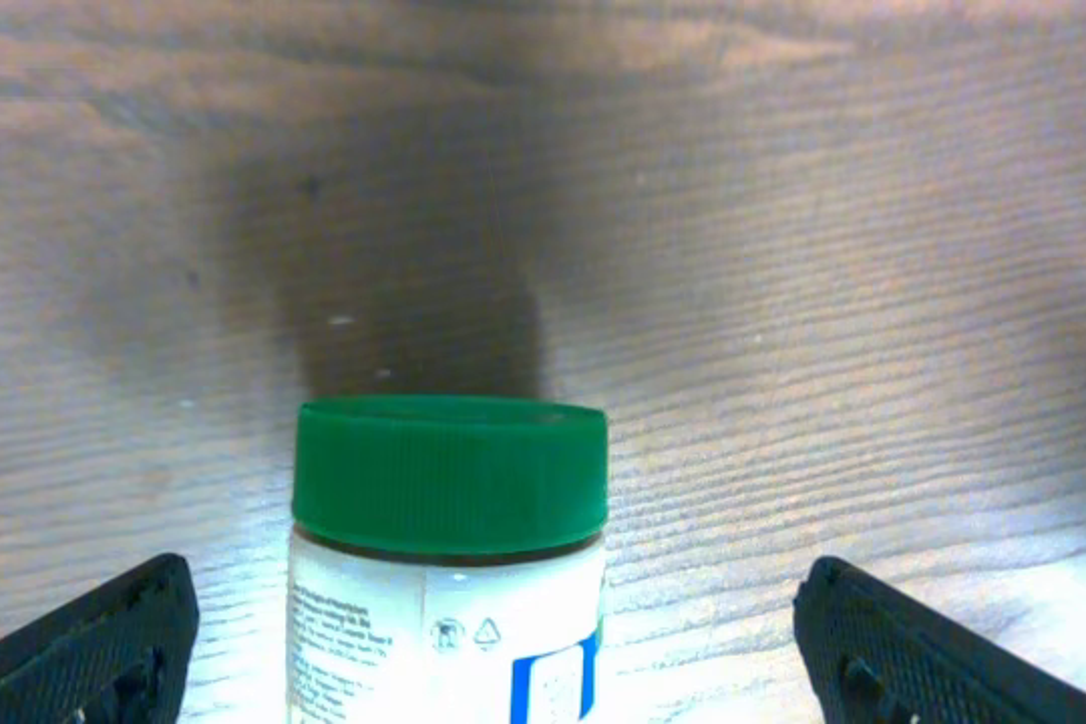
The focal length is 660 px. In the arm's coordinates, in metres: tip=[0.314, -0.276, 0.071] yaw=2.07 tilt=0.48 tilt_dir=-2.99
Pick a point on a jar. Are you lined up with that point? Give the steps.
Jar: pixel (443, 610)
Where the gripper would land: (472, 568)
Offset right in the image ≈ -0.005 m
Offset up in the image ≈ -0.007 m
Image right, in the arm's axes = (cos(yaw), sin(yaw)) = (cos(2.07), sin(2.07)) = (-0.479, 0.878)
Image up, in the arm's axes = (-sin(yaw), cos(yaw)) = (-0.878, -0.479)
Move = offset right * image right + offset up * image up = -0.005 * (-0.479, 0.878) + (-0.007) * (-0.878, -0.479) = (0.009, -0.001) m
Goal = tip + move = (0.314, -0.276) + (0.009, -0.001) = (0.323, -0.277) m
Distance to move = sqrt(0.009^2 + (-0.001)^2) = 0.009 m
Lined up (within 0.02 m)? 0.009 < 0.02, so yes
